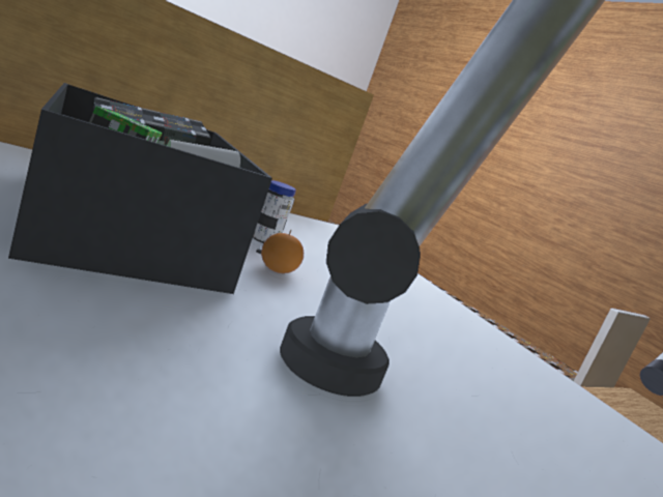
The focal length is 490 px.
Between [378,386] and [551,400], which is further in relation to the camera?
[551,400]

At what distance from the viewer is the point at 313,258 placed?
1.009 meters

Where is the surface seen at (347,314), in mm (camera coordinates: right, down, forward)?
(17, 70, 527)

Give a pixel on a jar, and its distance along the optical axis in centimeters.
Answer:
(275, 210), 96.2 centimeters

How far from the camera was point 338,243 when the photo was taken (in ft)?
1.633

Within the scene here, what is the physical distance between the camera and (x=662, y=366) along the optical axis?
0.455 m

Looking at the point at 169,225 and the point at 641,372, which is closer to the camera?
the point at 641,372

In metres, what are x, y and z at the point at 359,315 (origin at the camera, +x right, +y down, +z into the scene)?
(0.031, 0.071, 0.525)

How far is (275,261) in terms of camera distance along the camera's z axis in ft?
2.656

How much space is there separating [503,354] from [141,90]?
3.431 feet

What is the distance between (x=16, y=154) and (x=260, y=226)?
0.481 meters

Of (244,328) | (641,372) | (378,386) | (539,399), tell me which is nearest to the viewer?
(641,372)

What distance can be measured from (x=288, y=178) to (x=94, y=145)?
97.4 centimetres

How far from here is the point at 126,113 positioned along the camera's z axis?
79.4cm

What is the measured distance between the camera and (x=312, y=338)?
1.809 ft

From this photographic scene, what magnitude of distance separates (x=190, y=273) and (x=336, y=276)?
9.41 inches

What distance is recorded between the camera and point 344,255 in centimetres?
49.9

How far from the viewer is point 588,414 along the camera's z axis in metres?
0.715
